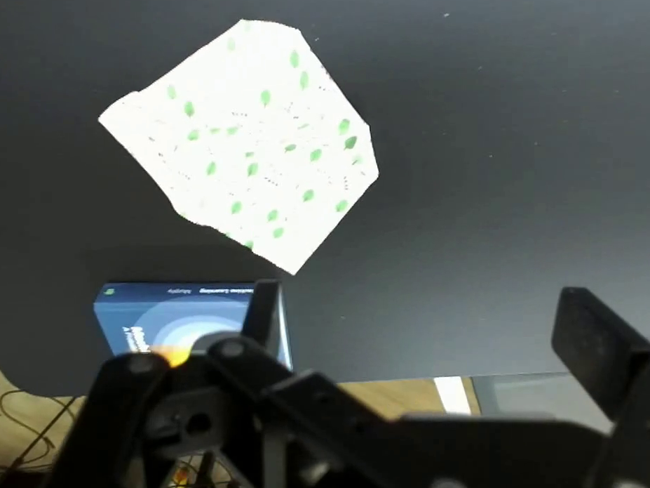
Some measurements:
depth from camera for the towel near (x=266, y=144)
0.557 m.

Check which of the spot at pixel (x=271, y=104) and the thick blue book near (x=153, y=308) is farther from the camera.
The thick blue book near (x=153, y=308).

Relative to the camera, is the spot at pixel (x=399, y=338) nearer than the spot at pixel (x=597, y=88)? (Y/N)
N.

